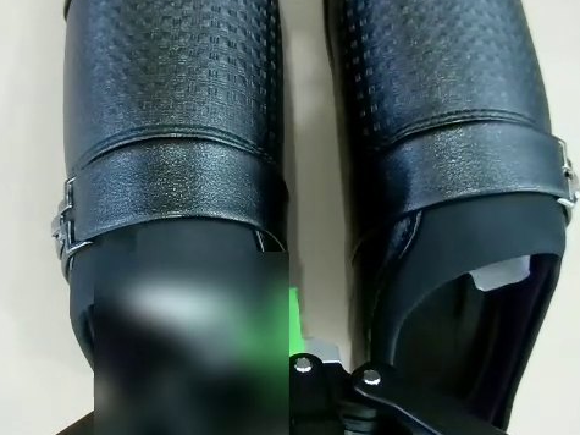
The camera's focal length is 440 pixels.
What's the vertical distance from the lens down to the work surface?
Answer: The camera is at 194 mm.
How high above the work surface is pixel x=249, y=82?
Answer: It's 58 mm up.
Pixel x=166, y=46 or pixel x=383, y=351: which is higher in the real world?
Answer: Pixel x=383, y=351 is higher.
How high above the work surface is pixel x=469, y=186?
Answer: It's 88 mm up.
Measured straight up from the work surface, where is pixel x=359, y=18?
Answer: Its height is 39 mm.
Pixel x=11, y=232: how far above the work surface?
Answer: It's 0 mm up.
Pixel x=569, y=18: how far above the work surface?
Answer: It's 0 mm up.
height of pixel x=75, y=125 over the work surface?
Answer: It's 65 mm up.
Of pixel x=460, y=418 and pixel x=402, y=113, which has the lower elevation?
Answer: Pixel x=402, y=113 is lower.
